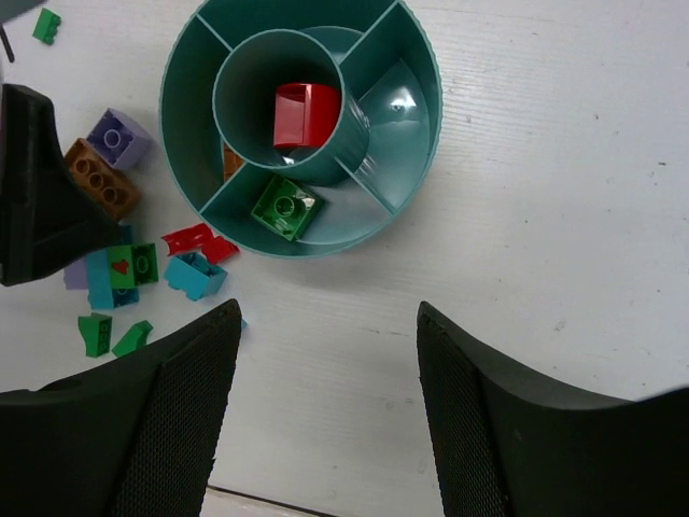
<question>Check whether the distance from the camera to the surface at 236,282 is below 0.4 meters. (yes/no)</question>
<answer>yes</answer>
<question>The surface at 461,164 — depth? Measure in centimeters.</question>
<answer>29.3 centimeters</answer>
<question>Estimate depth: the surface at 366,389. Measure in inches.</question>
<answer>12.6 inches</answer>
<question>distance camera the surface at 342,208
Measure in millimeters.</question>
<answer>289 millimeters</answer>
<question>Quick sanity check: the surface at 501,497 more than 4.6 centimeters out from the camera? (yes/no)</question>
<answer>yes</answer>
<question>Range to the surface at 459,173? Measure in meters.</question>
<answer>0.294 meters</answer>
